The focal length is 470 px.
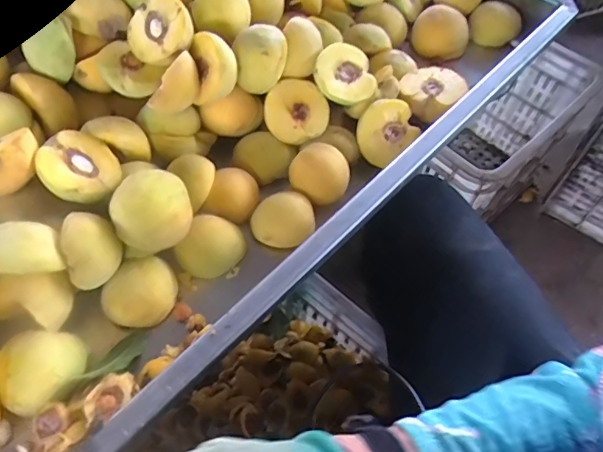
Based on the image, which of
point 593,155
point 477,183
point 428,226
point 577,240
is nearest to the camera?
point 428,226

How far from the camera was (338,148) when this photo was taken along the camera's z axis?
18.76 inches

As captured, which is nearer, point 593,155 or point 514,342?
point 514,342

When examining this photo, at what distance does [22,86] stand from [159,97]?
5.20 inches

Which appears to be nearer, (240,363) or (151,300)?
(151,300)

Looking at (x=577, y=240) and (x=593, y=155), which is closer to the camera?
(x=593, y=155)

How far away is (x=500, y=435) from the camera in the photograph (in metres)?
0.265

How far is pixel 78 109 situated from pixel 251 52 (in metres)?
0.189

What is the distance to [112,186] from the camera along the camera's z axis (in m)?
0.420

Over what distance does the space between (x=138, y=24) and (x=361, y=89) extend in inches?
8.86

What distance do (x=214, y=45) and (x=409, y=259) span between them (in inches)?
11.01

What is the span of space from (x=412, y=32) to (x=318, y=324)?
0.406 metres

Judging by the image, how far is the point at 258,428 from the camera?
0.528 metres

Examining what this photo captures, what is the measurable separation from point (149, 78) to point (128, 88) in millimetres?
23

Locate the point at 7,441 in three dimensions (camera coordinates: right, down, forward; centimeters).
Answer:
(-22.6, 16.6, 36.1)

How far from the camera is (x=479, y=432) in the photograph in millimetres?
267

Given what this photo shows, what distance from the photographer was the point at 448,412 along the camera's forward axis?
11.17 inches

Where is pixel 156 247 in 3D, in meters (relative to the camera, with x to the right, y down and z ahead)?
(-0.126, 0.019, 0.407)

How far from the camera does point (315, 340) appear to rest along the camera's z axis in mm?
623

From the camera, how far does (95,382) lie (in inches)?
14.66

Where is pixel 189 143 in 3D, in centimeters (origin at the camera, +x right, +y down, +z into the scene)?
(-11.3, -8.3, 47.4)

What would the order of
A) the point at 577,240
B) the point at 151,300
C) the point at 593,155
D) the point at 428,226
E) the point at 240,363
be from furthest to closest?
the point at 577,240 > the point at 593,155 > the point at 240,363 > the point at 428,226 > the point at 151,300

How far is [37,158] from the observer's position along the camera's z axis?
0.390 meters
